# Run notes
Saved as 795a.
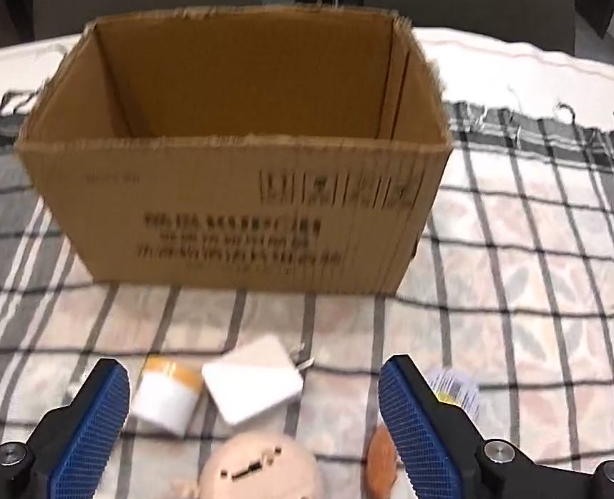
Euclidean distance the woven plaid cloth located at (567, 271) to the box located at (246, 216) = 28.8 cm
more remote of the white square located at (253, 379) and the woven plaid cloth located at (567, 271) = the woven plaid cloth
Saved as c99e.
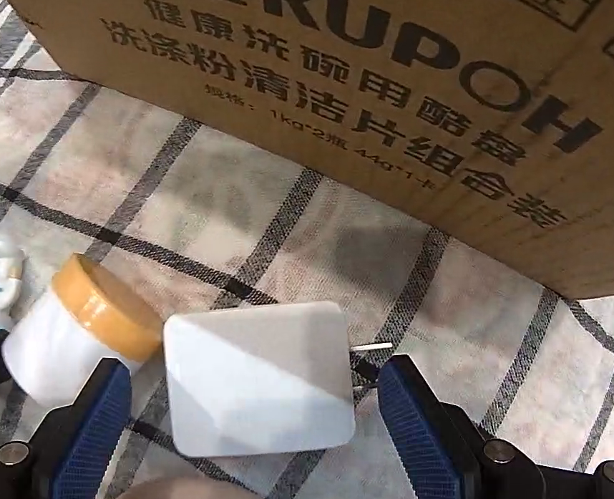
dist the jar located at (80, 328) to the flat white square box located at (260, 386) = 5.3 cm
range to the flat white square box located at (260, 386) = 12.2 cm
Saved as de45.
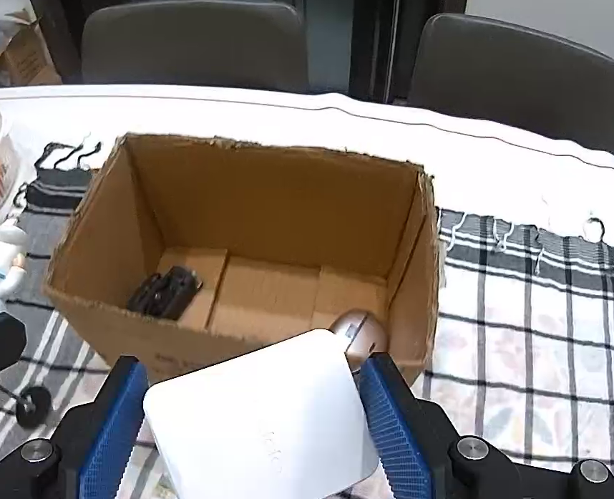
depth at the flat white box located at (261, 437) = 10.2 cm
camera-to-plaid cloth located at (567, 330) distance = 39.0 cm
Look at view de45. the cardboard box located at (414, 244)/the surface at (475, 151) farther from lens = the surface at (475, 151)
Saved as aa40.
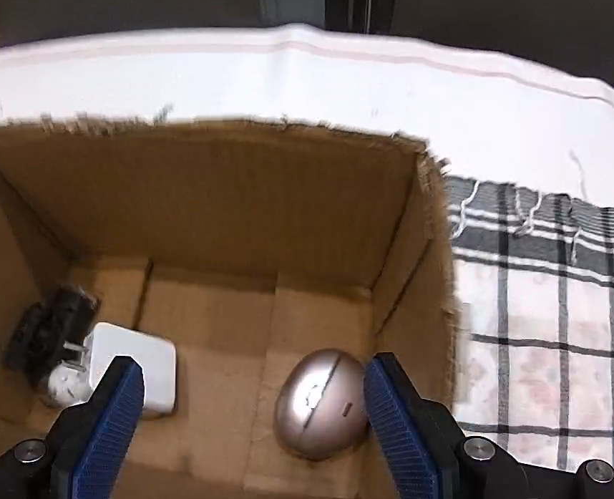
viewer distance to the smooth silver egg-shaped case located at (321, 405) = 22.5 cm
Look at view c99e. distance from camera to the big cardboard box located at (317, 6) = 6.8 cm
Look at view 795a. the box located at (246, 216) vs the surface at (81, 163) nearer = the surface at (81, 163)
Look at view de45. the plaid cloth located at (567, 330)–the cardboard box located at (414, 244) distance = 22.5 cm
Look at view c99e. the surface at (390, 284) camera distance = 15.0 cm
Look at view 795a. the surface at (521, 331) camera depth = 31.2 cm
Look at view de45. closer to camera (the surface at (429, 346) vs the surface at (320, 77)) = the surface at (429, 346)
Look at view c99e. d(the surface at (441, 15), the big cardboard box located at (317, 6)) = 2.2 cm
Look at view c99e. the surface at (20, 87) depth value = 16.3 cm
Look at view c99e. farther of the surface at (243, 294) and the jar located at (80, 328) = the surface at (243, 294)
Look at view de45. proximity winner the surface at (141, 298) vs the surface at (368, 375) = the surface at (368, 375)
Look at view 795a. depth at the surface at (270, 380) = 26.5 cm
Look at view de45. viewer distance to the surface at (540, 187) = 50.4 cm
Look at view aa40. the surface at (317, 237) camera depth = 23.9 cm
